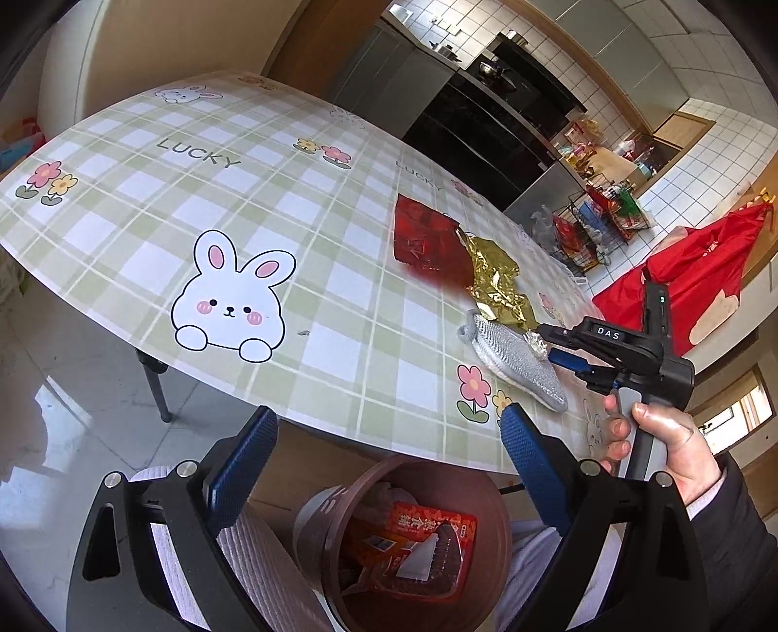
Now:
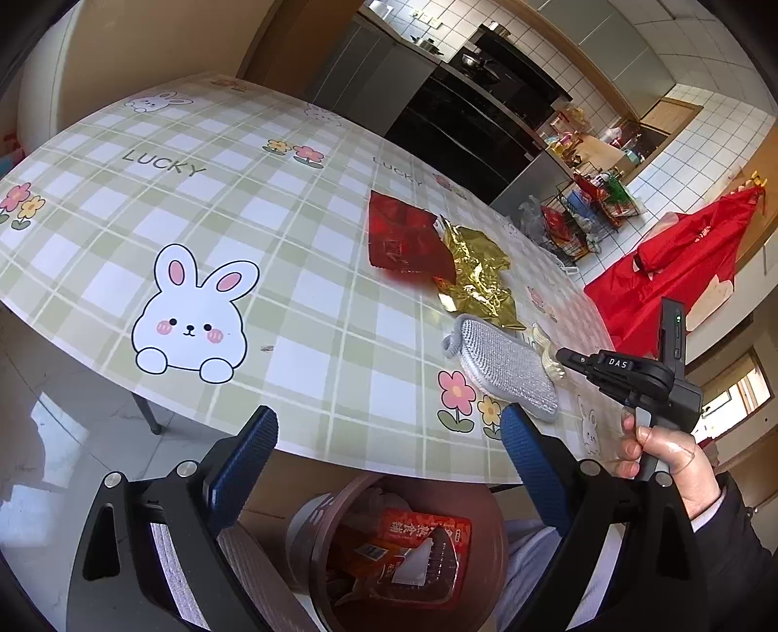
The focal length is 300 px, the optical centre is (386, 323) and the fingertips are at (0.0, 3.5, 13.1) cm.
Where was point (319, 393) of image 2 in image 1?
[351, 377]
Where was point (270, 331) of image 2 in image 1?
[306, 317]
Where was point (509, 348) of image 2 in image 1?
[523, 348]
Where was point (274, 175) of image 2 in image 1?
[305, 173]
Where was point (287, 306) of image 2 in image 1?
[322, 295]
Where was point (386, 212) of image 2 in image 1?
[411, 214]
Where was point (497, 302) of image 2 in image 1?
[516, 306]
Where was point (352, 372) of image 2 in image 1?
[381, 360]
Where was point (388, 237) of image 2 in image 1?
[412, 236]
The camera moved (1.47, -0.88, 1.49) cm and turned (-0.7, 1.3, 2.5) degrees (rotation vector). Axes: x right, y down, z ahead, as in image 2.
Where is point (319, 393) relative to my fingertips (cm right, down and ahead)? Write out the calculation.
In image 1: (351, 377)
Lens distortion: too large to triangulate
Depth ≈ 17.0 cm
Right of the camera ≈ -4.0 cm
Down from the camera ≈ 4.1 cm
Offset = (right, down, depth) - fingertips = (-4.0, 4.1, 17.0) - (0.0, 3.5, 13.1) = (-4.0, 0.6, 3.9) cm
Between the fingers? no
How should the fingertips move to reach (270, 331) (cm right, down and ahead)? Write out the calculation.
In image 1: (306, 317)
Lens distortion: too large to triangulate
Depth ≈ 17.4 cm
Right of the camera ≈ -7.2 cm
Down from the camera ≈ 0.5 cm
Offset = (right, down, depth) - fingertips = (-7.2, 0.5, 17.4) - (0.0, 3.5, 13.1) = (-7.2, -3.0, 4.3) cm
Between the fingers? no
